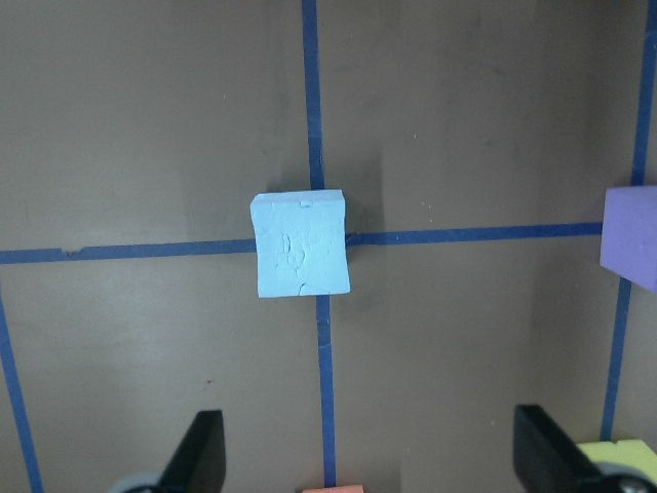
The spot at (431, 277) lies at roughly 0.365 m from the camera.
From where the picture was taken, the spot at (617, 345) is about 0.385 m away.
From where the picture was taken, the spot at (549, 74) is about 0.332 m away.
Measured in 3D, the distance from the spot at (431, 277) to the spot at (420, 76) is 0.146 m.
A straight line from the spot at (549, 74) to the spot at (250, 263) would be 0.252 m long.
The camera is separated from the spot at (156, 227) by 0.348 m.
